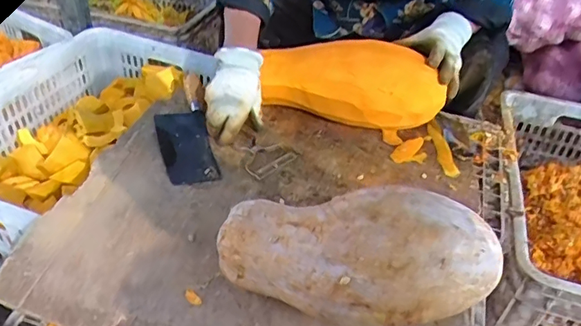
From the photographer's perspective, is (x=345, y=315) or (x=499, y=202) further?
(x=499, y=202)

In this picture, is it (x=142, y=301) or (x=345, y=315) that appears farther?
(x=142, y=301)

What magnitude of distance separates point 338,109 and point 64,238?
1.463ft

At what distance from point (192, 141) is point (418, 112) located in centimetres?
35.0

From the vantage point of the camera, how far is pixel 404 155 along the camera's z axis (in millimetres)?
824

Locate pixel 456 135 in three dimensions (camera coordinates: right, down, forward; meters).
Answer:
(0.294, -0.050, 0.883)

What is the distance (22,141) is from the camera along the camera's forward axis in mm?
922

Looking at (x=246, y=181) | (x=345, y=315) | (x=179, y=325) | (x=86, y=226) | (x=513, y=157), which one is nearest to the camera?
(x=345, y=315)

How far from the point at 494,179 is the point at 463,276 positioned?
382 millimetres

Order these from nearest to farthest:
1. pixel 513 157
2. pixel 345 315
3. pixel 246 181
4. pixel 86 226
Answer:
1. pixel 345 315
2. pixel 86 226
3. pixel 246 181
4. pixel 513 157

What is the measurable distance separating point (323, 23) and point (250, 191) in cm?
51.7

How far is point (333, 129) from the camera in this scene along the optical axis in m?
0.834

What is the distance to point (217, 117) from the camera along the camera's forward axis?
29.65 inches

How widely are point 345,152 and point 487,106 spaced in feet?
3.674

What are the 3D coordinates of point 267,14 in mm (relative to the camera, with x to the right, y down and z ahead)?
(-37, -237, 796)

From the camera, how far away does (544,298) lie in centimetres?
69.5

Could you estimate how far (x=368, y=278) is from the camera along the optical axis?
0.480 meters

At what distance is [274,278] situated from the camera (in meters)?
0.515

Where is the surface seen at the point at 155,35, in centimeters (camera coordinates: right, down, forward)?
(-30.1, -28.4, 111.0)

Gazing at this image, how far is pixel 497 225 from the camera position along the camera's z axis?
0.758m

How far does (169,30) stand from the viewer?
112.5 cm

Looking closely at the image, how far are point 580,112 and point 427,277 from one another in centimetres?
96.7
